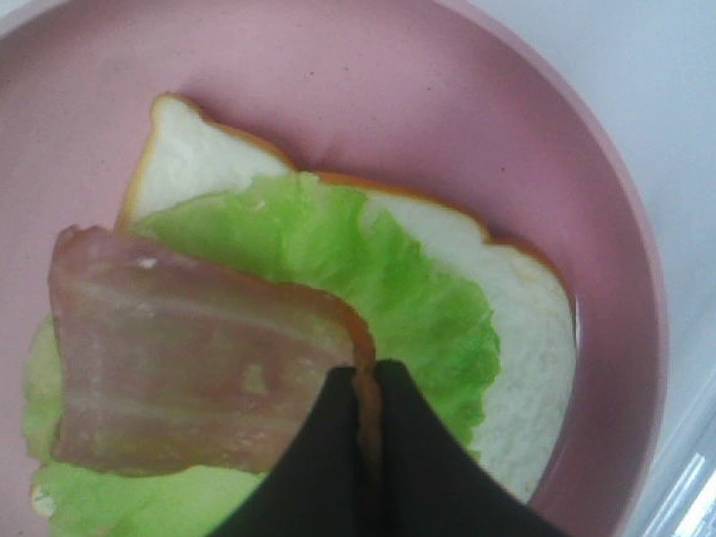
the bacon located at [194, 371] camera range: 13.6 cm.
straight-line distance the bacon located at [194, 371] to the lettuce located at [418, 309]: 5.9 cm.
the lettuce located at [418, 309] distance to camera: 16.3 cm.
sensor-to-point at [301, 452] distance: 8.7 cm.
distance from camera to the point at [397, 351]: 16.4 cm.
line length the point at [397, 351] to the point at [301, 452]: 7.9 cm.
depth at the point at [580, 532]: 18.7 cm.
